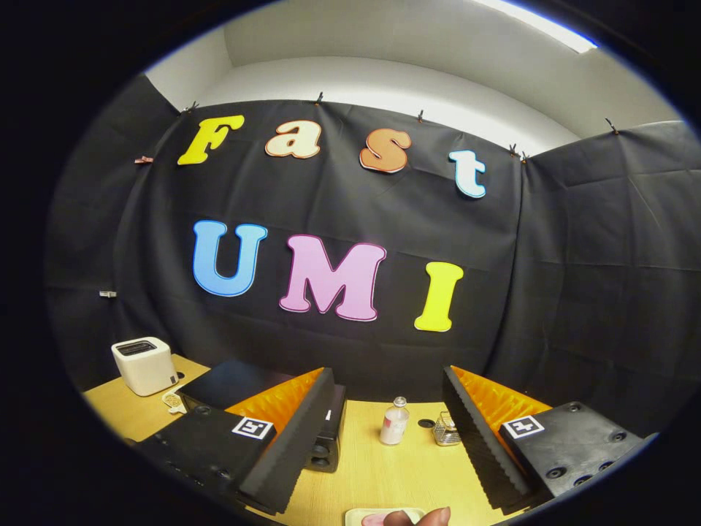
[request] distance camera the black toaster oven at (231, 383)
[reply] 437 millimeters.
[request] Depth reading at the spot at (292, 147)?
[reply] 912 millimeters.
[request] How far from the camera would you say the spot at (487, 353) is?
[reply] 892 millimeters.
[request] Please report the distance between the lens and the spot at (517, 154).
[reply] 966 millimeters.
[request] For the log: distance between the black toaster oven at (231, 383) and the spot at (517, 154)?
[reply] 1660 millimeters.
[request] depth of the spot at (210, 248)
[reply] 865 millimeters.
[request] Need depth of the spot at (321, 121) from the camera.
[reply] 927 millimeters.
[request] What is the distance between the camera and the spot at (407, 258)?
[reply] 898 millimeters.
